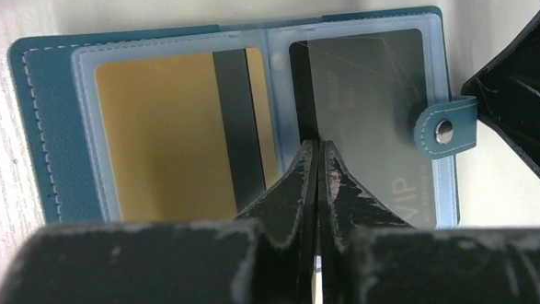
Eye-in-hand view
Is the black VIP card near <360, 84> closer to the left or right edge of the photo? right
Want the black VIP card near <360, 84> farther from the image centre? Push it from which side, left or right? left
